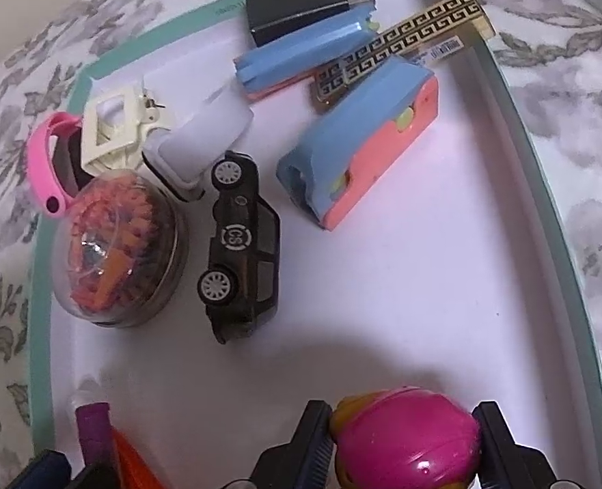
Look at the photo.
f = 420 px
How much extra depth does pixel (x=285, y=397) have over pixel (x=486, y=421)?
6.2cm.
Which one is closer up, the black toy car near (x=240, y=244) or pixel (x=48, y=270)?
The black toy car near (x=240, y=244).
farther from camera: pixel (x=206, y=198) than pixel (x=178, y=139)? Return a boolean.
True
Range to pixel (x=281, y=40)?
17.5cm.
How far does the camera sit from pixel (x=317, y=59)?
17.7cm.
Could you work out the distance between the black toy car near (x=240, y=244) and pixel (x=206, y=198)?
6.1cm.
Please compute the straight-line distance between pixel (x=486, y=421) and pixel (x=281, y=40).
17.0cm.
